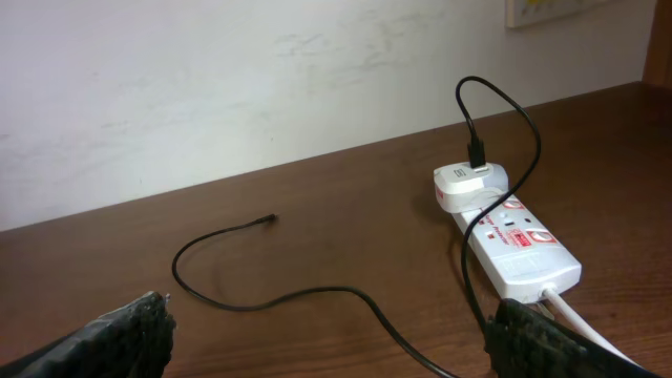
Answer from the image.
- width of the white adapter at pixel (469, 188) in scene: 4.9 cm
